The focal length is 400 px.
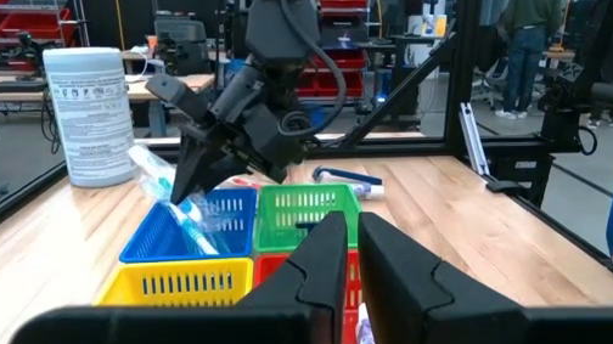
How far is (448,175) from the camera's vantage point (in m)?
0.683

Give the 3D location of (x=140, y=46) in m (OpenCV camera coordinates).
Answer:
(-1.702, -1.287, 4.047)

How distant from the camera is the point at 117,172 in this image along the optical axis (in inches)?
25.44

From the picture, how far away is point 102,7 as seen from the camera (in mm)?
3913

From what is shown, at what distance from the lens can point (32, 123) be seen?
14.212 ft

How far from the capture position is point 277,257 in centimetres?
34.3

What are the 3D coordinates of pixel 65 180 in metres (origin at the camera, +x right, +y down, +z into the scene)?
(-0.405, 0.014, 0.667)

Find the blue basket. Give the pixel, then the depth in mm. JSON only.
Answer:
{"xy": [146, 238], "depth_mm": 386}

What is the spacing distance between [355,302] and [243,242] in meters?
0.166

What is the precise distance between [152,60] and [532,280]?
265.6cm

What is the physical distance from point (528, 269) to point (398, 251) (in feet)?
1.362

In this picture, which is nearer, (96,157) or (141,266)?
(141,266)

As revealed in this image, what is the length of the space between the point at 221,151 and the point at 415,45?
11.235 ft

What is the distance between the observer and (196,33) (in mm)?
3296

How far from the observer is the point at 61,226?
51.6cm

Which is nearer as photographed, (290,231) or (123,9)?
(290,231)

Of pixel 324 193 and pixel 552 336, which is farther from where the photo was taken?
pixel 324 193

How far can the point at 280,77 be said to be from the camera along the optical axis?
0.383 meters
